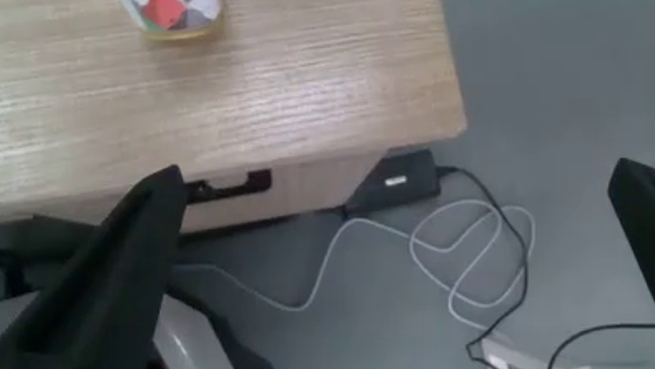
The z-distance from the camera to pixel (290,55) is 39 centimeters.
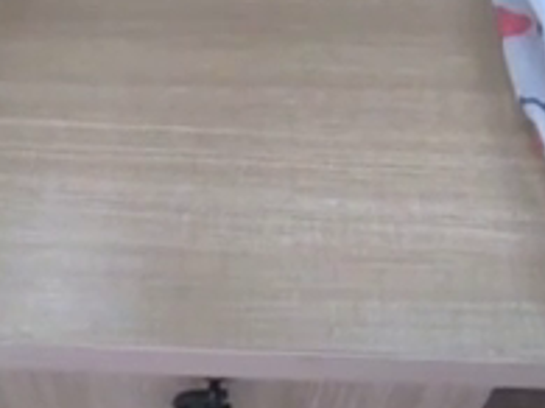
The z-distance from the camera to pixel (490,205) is 48 centimeters.
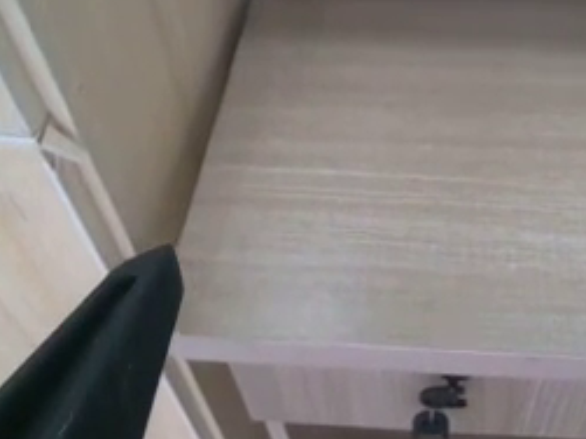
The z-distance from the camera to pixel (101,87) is 45 centimeters.
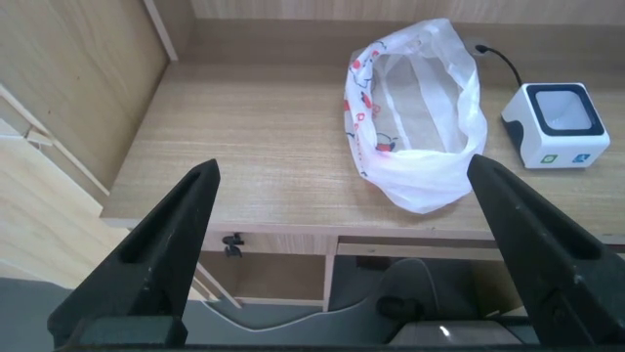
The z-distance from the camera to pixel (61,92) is 39 centimeters.
